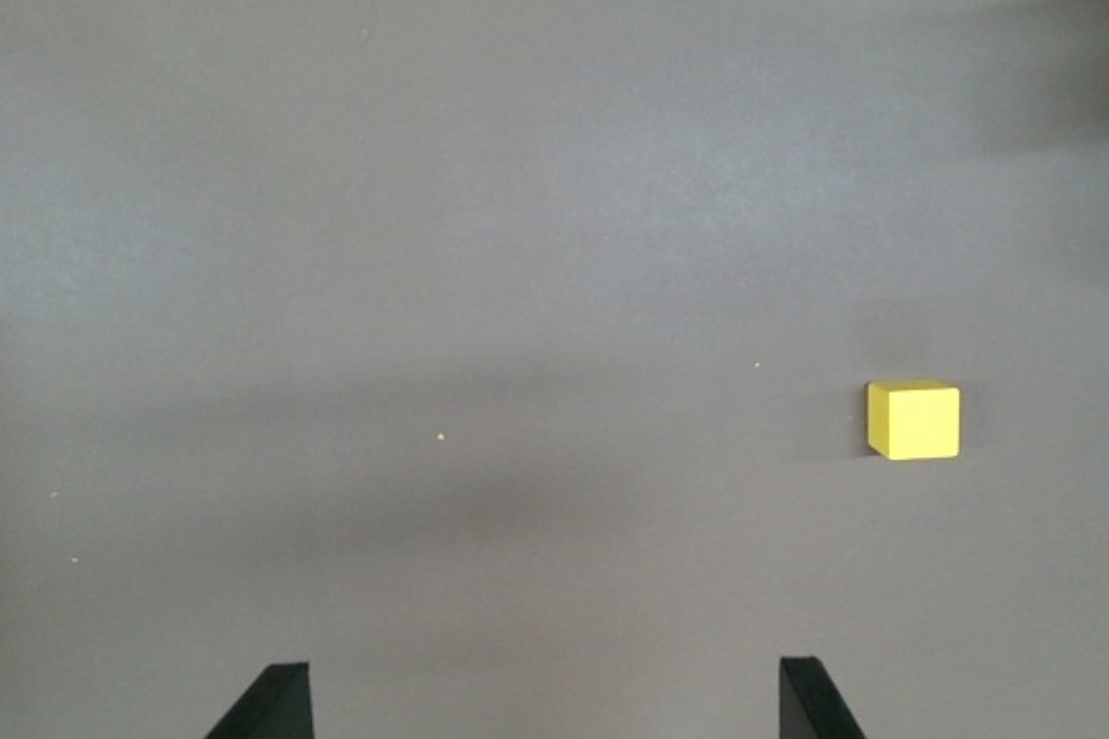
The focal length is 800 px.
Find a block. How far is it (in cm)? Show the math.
Position in the image: (914, 417)
Edge pixels: (867, 420), (960, 420)
Size in the image = 960 - 867 = 93 px
Actual size ~ 6.4 cm
Depth = focal length * actual size / size in the image = 800 * 6.4 / 93 = 55.1 cm
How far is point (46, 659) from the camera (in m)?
0.644
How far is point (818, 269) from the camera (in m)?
0.589
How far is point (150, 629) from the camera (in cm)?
63.9
